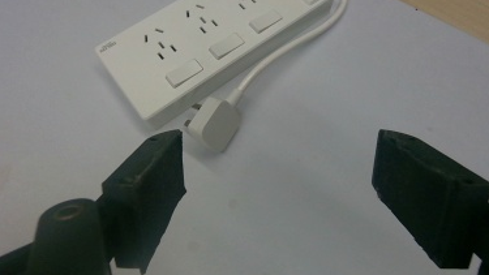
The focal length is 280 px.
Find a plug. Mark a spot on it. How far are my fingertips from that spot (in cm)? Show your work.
Where the fingertips would meet: at (274, 146), depth ≈ 11.2 cm
Plug: at (213, 125), depth ≈ 21.4 cm
Ahead = object depth - fingertip depth = 21.4 - 11.2 = 10.2 cm
Right of the fingertips ≈ -3.8 cm
Down from the fingertips ≈ -1.0 cm
Total distance = √(ahead² + right² + down²) = √(10.2² + (-3.8)² + (-1.0)²) = 10.9 cm
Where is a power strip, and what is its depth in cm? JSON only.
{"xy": [172, 57], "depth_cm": 24.1}
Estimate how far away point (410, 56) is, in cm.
27.4
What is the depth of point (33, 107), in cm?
24.9
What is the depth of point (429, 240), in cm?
7.5
